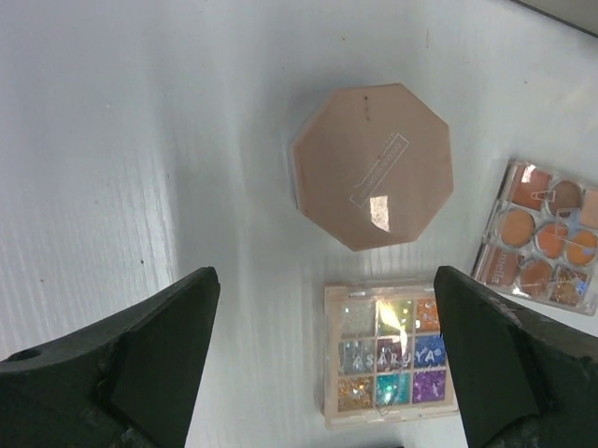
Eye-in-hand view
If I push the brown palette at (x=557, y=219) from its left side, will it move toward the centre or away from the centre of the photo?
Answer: away from the centre
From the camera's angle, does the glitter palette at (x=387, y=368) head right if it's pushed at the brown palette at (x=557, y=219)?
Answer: yes
